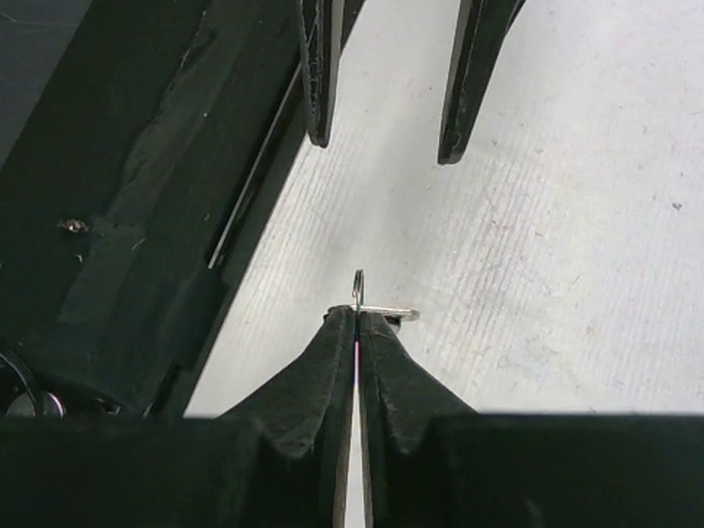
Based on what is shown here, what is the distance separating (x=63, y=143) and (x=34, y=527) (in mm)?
354

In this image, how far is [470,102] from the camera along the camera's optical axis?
141 mm

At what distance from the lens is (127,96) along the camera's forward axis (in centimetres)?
34.4

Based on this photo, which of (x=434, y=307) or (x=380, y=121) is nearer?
(x=434, y=307)

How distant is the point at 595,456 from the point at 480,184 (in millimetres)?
314

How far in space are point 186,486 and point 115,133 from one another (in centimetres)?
34.6

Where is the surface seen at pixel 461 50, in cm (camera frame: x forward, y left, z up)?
(13.5, -2.6, 5.1)

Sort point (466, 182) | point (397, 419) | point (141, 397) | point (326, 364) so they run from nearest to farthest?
point (397, 419) < point (326, 364) < point (141, 397) < point (466, 182)

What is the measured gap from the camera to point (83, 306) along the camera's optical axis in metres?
0.320

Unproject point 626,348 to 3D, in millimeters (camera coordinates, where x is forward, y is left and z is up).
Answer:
(316, -154, -47)

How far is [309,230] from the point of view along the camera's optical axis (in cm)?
33.0

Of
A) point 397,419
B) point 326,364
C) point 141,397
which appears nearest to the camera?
point 397,419

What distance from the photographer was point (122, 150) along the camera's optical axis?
0.338 meters

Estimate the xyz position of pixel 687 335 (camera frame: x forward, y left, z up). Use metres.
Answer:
(0.318, -0.190, -0.040)

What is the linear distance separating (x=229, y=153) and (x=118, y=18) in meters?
0.114

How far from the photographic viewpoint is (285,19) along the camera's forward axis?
0.356 m

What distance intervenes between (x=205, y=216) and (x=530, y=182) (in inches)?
7.50

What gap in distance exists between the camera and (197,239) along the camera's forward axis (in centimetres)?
32.9

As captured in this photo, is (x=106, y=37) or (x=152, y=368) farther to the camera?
(x=106, y=37)

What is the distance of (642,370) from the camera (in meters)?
0.314

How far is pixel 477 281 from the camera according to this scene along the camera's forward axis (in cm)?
32.4

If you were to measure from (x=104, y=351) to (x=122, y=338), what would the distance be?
12 millimetres

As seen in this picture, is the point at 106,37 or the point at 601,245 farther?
the point at 106,37
